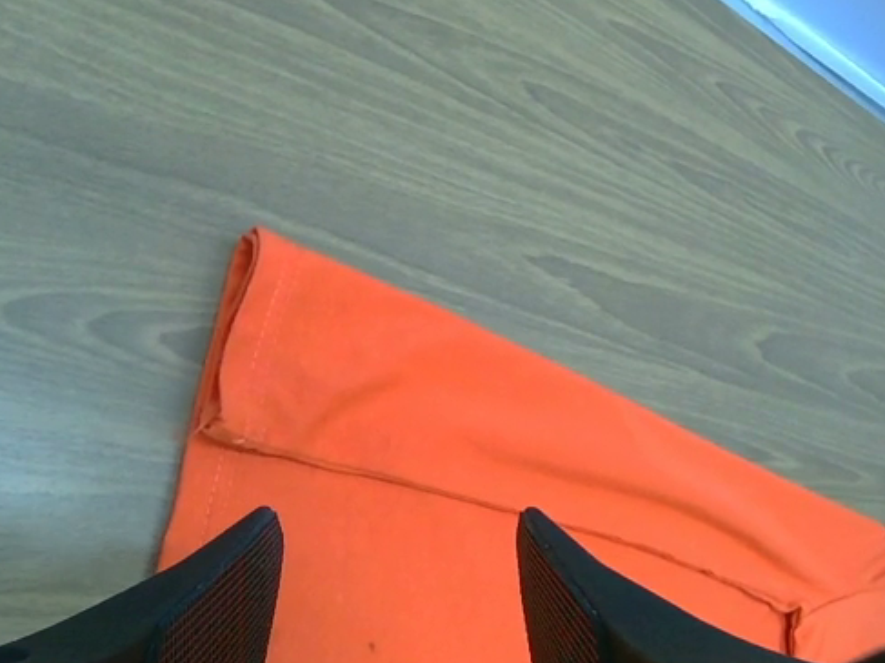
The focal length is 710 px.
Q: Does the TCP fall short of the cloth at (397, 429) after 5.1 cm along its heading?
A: Yes.
